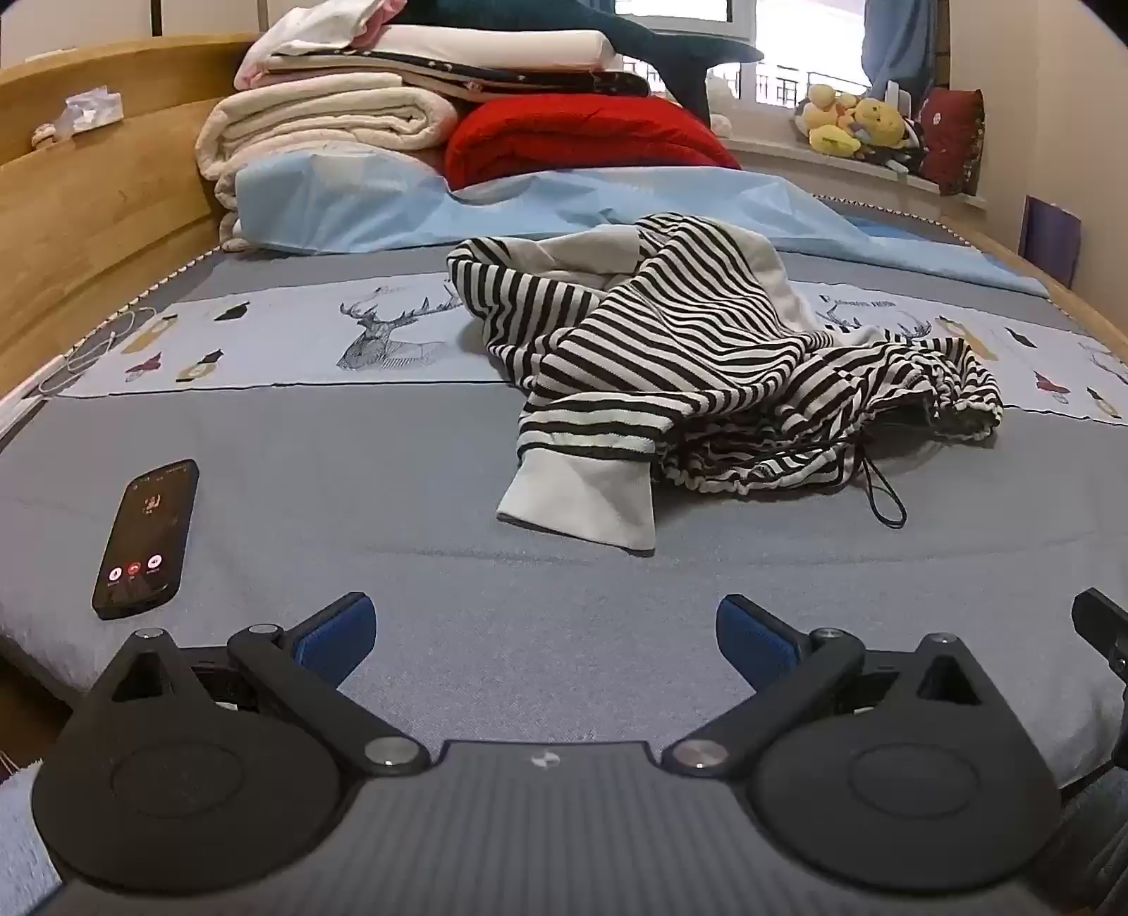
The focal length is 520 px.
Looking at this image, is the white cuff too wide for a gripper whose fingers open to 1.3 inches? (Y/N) Y
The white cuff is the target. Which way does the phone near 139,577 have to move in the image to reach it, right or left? right
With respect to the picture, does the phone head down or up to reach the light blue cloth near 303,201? up
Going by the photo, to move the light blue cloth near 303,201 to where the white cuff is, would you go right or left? right
